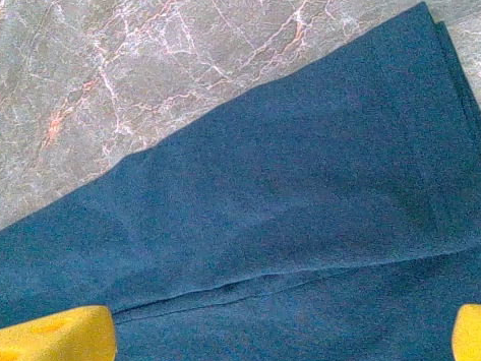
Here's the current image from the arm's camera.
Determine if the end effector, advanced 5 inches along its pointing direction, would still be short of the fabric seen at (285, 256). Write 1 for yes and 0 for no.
0

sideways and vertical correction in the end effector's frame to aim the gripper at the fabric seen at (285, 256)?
right: 0.1 inches, then down: 2.3 inches

